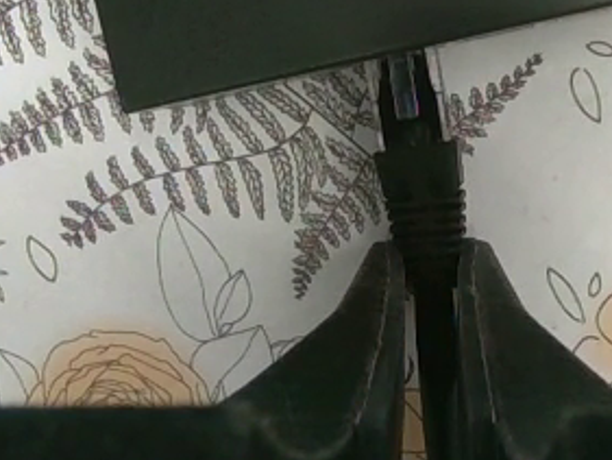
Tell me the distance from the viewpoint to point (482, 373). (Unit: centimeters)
About 8.8 cm

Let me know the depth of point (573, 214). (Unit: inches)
About 5.7 in

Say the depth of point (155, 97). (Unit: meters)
About 0.133 m

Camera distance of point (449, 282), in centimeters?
About 13.4 cm

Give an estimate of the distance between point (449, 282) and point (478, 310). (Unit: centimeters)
About 2.7 cm

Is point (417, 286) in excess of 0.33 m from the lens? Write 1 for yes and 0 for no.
0

